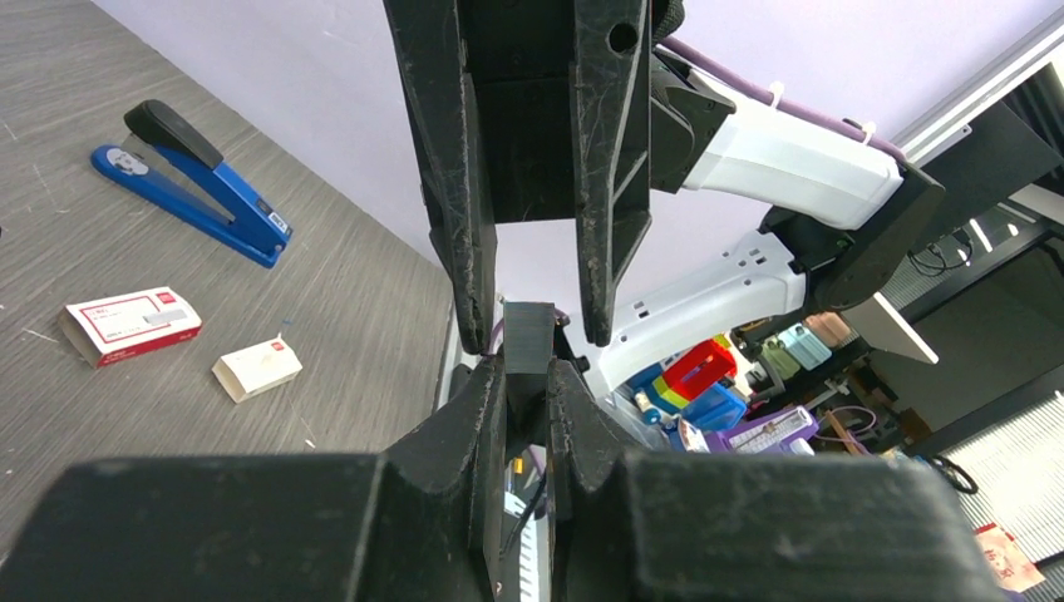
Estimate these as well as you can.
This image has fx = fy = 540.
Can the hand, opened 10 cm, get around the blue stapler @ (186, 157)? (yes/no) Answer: Yes.
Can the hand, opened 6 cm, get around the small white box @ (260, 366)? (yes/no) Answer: Yes.
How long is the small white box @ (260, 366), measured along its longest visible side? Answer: Looks like 5 cm.
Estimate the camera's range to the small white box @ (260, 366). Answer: Approximately 39 cm.
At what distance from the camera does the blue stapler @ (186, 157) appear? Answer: Looks like 42 cm.
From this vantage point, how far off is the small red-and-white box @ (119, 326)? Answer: 33 cm or so.
